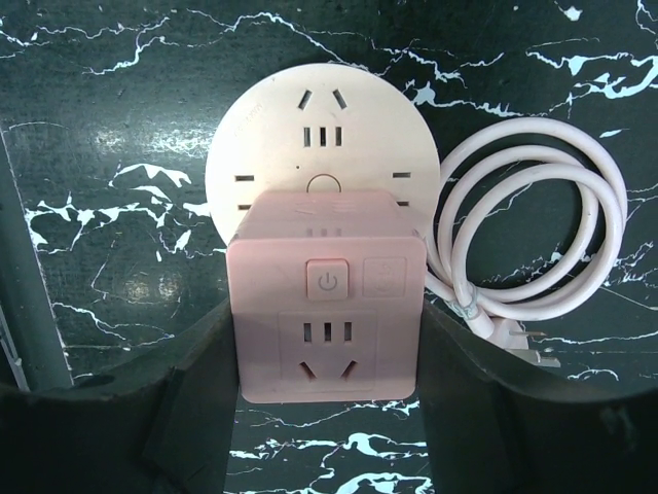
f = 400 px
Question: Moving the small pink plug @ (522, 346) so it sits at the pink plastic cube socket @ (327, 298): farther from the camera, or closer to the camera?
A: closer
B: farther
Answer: A

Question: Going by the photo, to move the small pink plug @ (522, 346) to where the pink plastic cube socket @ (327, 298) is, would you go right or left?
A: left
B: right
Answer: A

